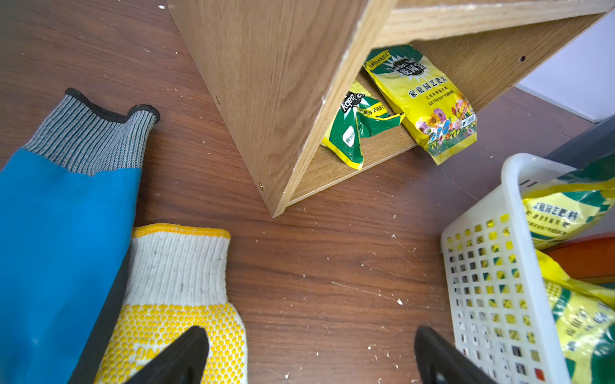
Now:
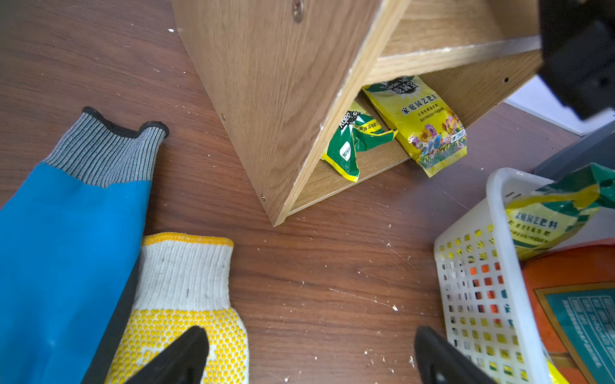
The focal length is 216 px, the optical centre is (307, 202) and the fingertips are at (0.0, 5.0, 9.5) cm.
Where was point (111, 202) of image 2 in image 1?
[98, 191]
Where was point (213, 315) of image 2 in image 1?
[209, 310]
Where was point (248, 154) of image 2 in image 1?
[244, 139]
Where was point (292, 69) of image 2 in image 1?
[289, 33]
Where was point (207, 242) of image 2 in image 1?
[202, 234]
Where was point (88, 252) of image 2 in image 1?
[74, 244]
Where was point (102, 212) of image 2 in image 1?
[89, 202]
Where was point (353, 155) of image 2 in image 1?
[357, 140]
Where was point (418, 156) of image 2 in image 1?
[426, 143]
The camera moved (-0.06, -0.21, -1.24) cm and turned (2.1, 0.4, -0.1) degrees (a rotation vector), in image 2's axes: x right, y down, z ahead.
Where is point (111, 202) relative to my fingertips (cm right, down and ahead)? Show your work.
Same point in image 1: (98, 191)
Lens distortion: small
Without the rotation = (98, 191) rotated by (-2.1, -0.4, 0.1) degrees = (95, 199)
Parallax in x = 95 − 111 = -16 px
Pixels from centre = 95 − 307 = -212 px
Depth = (focal length × move right − pixels from centre × move ahead) / parallax = (216 × (-0.06) − (-212) × (-1.24)) / (-16) = (-12.96 − 262.88) / (-16) = -275.84 / (-16) = 17.2 cm
Right of the camera = (x − centre x) × depth / focal length = (111 − 307) × 17.2 / 216 = -15.6 cm
Down from the camera = (y − centre y) × depth / focal length = (202 − 202) × 17.2 / 216 = 0.0 cm
Offset = (right, down, depth) − fingertips = (-15.6, 0.0, 17.2) − (0.0, 5.0, 9.5) = (-15.6, -5.0, 7.7) cm
Would closing now pinch that exact spot? no
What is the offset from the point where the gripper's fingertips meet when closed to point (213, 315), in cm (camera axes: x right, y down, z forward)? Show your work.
Same point in image 1: (209, 310)
Lens distortion: small
Without the rotation = (209, 310) rotated by (-2.1, -0.4, 0.1) degrees = (205, 320)
Parallax in x = 205 − 213 = -8 px, too small to triangulate
Estimated depth ≈ 17.5 cm
Right of the camera ≈ -7.6 cm
Down from the camera ≈ 8.5 cm
Offset = (right, down, depth) − fingertips = (-7.6, 8.5, 17.5) − (0.0, 5.0, 9.5) = (-7.6, 3.5, 8.0) cm
Would closing now pinch that exact spot? no
